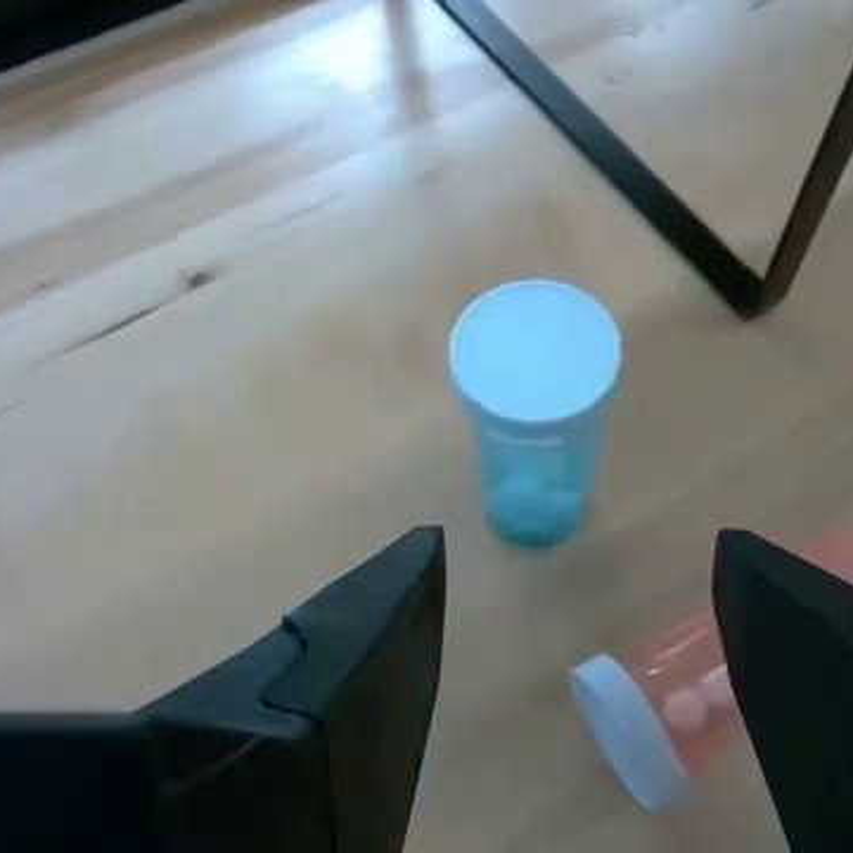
Would the pink bottle near (712, 697) survive a crop that discards the right half of the image?
Answer:
no
If a scanner moves across this frame right to left, which of the pink bottle near (712, 697) or the blue bottle near (536, 439) gets scanned earlier?
Answer:
the pink bottle
